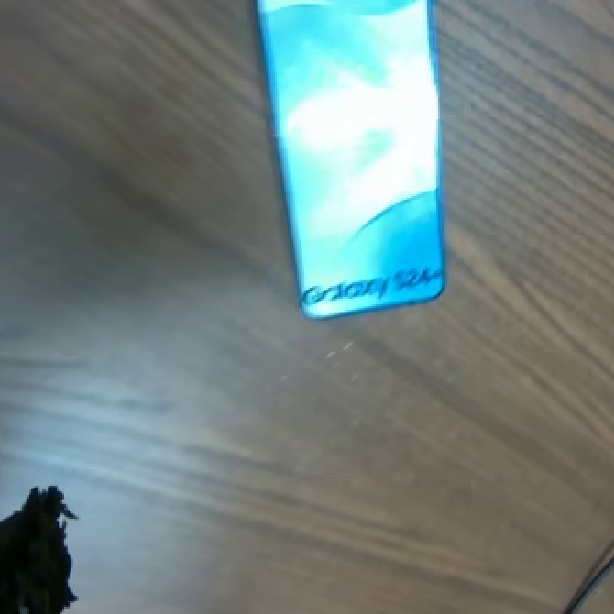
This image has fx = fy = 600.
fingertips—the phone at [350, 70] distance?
~22.3 centimetres
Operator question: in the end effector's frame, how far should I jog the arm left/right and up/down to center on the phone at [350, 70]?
left 0.2 centimetres, up 6.0 centimetres
